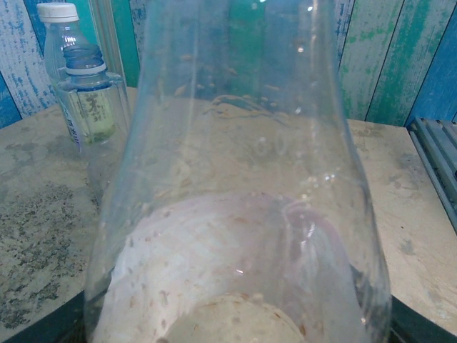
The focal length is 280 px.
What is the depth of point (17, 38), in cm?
50.8
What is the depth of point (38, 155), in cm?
42.5
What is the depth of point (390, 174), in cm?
41.0
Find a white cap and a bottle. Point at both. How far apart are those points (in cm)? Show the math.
White cap: at (51, 12), depth ≈ 31.1 cm
Bottle: at (93, 94), depth ≈ 22.9 cm
Gap in the image plane ≈ 14.6 cm
Depth gap = 31.1 − 22.9 = 8.2 cm
Straight-line distance = √(gap in the image plane² + depth gap²) = √(14.6² + 8.2²) = 16.7 cm
